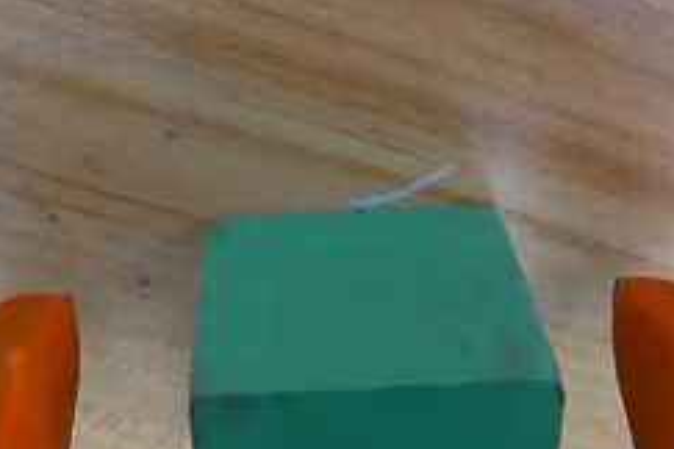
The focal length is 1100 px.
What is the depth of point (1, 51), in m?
0.14
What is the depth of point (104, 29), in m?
0.14
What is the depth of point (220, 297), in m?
0.13
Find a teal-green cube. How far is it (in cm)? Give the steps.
Location: (373, 370)
Opposite edges: (192, 419), (560, 403)
Size in pixels = √((560 - 192)² + (419 - 403)²) = 368 px
Physical size ≈ 3.8 cm
Depth = focal length · physical size / size in pixels = 1100 · 3.8 / 368 = 11.4 cm
